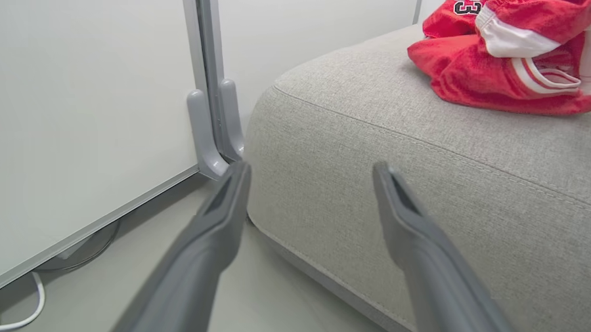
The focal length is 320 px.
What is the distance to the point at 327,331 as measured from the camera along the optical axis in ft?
1.600

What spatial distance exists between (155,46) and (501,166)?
52.4 centimetres

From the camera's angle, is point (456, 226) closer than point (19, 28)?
Yes

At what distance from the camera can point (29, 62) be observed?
1.349ft

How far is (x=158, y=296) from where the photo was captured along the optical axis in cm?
6.5

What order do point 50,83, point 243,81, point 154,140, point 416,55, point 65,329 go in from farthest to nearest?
1. point 243,81
2. point 154,140
3. point 65,329
4. point 50,83
5. point 416,55

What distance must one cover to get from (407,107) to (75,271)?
1.989 ft

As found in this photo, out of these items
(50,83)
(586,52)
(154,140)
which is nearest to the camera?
(586,52)

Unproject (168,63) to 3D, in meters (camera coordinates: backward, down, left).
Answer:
(-0.560, -0.178, 0.218)

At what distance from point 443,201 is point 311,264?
0.724 ft

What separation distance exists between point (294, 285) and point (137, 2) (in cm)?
50.9

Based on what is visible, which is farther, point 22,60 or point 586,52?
point 22,60

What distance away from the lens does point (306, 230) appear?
41.6 cm

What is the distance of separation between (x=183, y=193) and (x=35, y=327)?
0.331 metres

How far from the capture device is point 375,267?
0.358m

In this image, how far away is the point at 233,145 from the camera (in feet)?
2.417

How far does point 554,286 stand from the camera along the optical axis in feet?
0.767

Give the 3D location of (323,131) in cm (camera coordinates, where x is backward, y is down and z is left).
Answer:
(-35.1, -3.8, -3.1)

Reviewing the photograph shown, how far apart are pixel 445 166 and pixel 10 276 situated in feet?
1.997

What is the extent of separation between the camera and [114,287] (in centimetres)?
55.7

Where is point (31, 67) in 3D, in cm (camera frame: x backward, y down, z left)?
(-41.4, -12.4, 33.3)

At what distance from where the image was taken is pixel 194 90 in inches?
24.52
